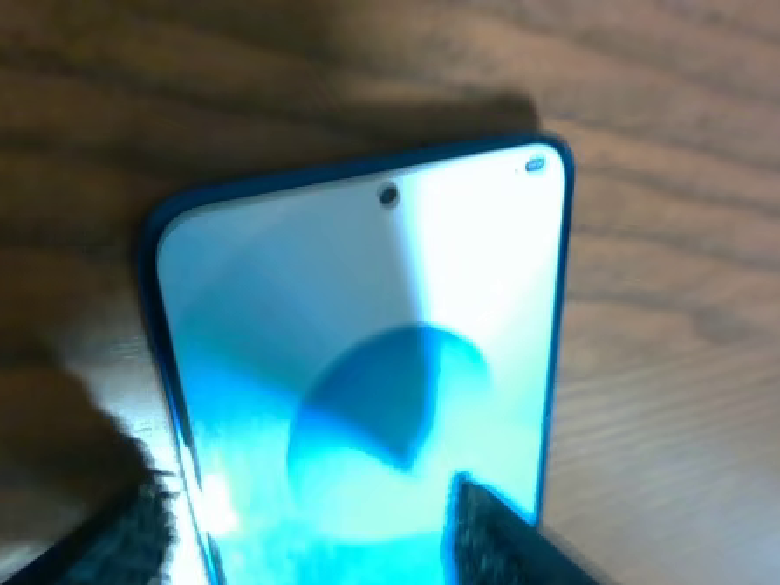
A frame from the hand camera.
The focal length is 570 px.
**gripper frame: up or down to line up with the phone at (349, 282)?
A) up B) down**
A)

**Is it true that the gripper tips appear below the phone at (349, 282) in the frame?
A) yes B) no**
A)

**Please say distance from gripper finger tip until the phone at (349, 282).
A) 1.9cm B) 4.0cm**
B)

